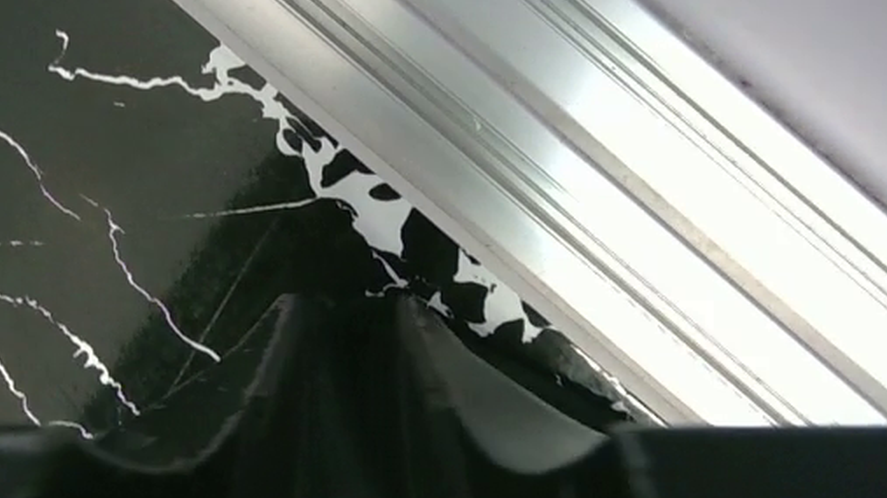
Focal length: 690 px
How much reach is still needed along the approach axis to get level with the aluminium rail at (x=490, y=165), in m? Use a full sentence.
The remaining forward travel before the fingers are even with the aluminium rail at (x=490, y=165) is 0.030 m.

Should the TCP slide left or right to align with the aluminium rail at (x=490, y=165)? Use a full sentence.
Relative to the end effector, the aluminium rail at (x=490, y=165) falls on the right.

